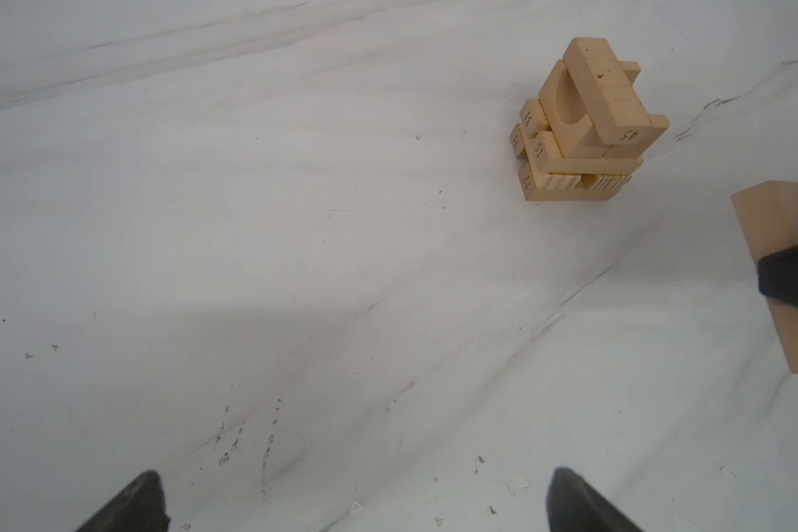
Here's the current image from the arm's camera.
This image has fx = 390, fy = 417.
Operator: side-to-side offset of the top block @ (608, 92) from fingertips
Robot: right: 0.159 metres
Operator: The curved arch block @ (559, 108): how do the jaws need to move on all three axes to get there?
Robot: right: 0.148 metres; up: 0.059 metres; forward: 0.236 metres
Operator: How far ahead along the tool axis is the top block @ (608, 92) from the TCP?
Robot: 0.200 metres
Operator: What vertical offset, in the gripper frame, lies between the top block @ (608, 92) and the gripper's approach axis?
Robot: up: 0.071 metres
